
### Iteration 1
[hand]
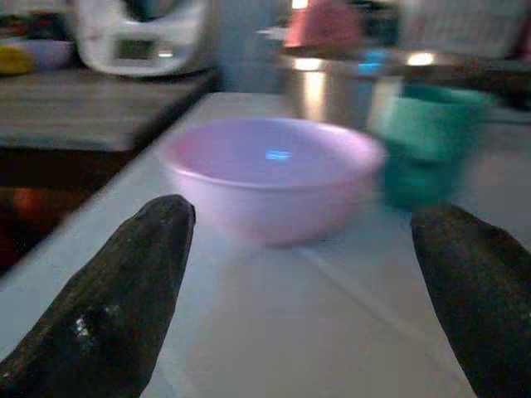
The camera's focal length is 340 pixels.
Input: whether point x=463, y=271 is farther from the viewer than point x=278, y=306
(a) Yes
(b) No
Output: (b)
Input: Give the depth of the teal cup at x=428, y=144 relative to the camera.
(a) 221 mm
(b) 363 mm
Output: (a)
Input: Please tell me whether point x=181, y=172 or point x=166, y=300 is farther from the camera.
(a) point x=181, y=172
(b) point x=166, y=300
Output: (a)
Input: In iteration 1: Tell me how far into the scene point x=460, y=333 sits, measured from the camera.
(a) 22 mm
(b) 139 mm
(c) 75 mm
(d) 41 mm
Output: (c)
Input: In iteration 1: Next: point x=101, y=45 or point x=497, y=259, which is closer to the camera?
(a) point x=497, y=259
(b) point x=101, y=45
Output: (a)

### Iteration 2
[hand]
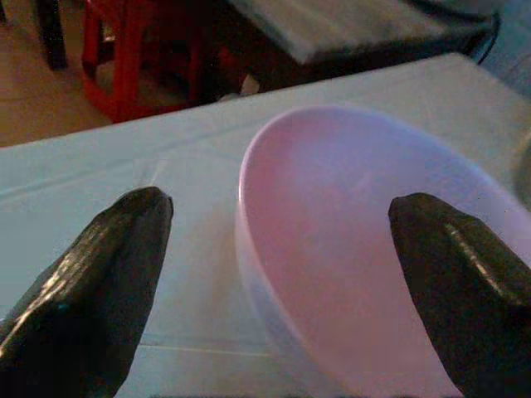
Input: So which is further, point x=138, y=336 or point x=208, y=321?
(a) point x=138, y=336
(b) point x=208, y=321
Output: (b)
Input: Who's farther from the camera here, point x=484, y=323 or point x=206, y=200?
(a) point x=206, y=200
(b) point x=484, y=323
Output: (a)
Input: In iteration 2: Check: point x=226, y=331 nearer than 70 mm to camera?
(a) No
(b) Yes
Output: (a)
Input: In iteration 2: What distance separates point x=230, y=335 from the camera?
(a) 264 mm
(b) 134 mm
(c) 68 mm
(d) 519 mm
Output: (b)
